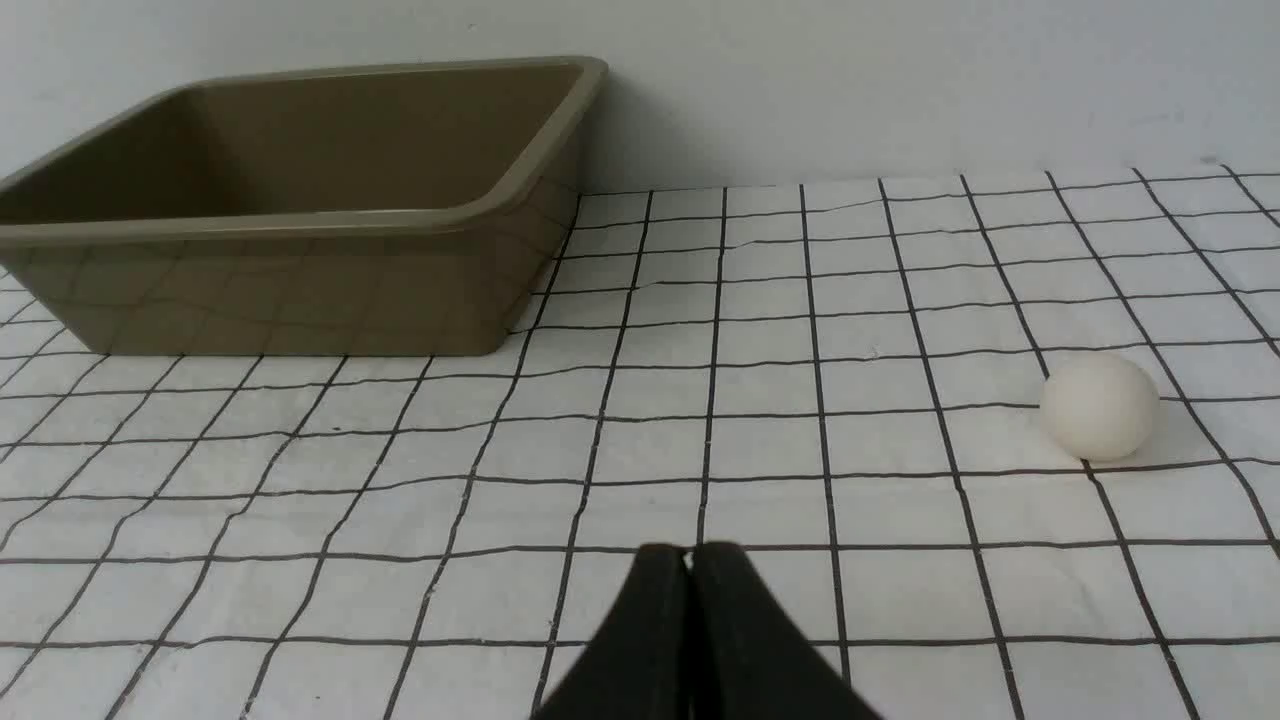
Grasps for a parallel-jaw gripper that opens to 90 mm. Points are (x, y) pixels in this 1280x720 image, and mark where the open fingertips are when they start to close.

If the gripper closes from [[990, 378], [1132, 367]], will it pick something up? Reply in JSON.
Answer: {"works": false, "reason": "misses"}

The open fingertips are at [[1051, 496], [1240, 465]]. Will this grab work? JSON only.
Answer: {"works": false, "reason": "misses"}

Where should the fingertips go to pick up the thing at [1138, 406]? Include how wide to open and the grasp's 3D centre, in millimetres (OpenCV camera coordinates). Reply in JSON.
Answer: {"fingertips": [[1010, 439], [1183, 410]], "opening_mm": 69, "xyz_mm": [168, 18, 351]}

